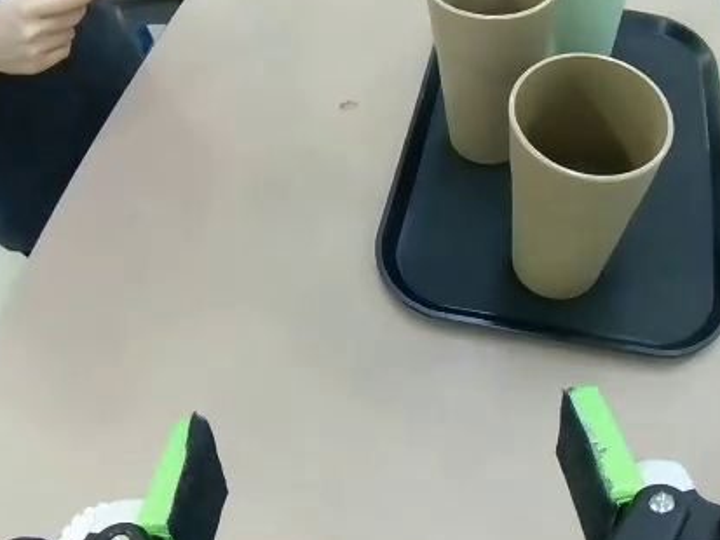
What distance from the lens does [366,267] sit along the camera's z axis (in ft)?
1.52

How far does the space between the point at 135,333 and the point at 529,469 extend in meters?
0.30

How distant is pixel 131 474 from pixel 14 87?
45.7 centimetres

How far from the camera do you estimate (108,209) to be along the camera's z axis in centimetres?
52.6

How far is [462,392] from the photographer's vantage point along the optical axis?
1.346ft

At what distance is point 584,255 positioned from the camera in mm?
364

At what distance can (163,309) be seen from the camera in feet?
1.54

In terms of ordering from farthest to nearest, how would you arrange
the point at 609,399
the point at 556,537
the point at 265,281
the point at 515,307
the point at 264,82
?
1. the point at 264,82
2. the point at 265,281
3. the point at 515,307
4. the point at 609,399
5. the point at 556,537

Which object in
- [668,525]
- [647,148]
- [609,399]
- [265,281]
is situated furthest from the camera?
[265,281]

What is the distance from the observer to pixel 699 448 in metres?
0.36

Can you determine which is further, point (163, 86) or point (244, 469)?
point (163, 86)

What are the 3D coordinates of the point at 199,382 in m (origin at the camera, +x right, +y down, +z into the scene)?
(-0.114, 0.081, 0.439)

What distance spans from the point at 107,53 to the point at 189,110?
25.7 centimetres

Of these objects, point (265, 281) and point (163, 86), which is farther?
point (163, 86)

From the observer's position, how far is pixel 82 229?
20.45 inches

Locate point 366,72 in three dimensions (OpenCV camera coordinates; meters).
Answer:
(0.007, -0.180, 0.557)

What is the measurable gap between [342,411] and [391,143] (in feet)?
0.74

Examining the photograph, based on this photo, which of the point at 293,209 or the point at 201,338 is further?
the point at 293,209

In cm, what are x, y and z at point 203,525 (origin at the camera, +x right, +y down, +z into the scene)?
(-3.1, 5.2, 11.8)

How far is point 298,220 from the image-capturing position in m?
0.49

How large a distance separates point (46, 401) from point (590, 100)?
0.44m

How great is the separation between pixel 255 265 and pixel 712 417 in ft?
1.15

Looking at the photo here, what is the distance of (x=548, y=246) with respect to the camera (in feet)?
1.19
